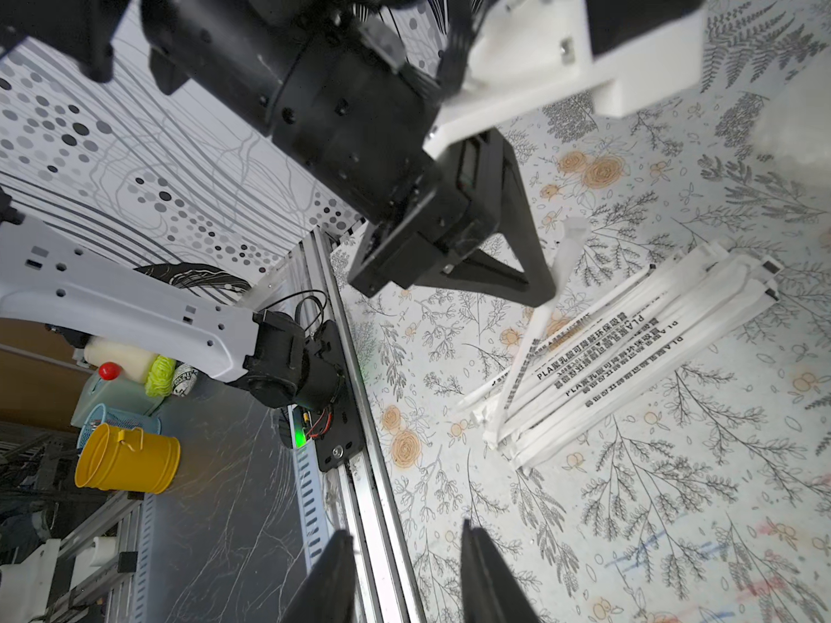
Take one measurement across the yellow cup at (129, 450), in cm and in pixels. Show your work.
True span ~ 9.1 cm
Endpoints: (124, 489), (132, 430)
Span in pixels = sqrt((132 - 124)**2 + (489 - 430)**2) = 60 px
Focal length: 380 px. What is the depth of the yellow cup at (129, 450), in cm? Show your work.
Distance from the camera = focal length * true span / span in pixels = 380 * 9.1 / 60 = 57.6 cm
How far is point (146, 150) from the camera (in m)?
0.528
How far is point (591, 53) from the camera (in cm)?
11.6
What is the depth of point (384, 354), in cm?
48.5
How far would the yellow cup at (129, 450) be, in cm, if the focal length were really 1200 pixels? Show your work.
Distance from the camera = focal length * true span / span in pixels = 1200 * 9.1 / 60 = 182.0 cm
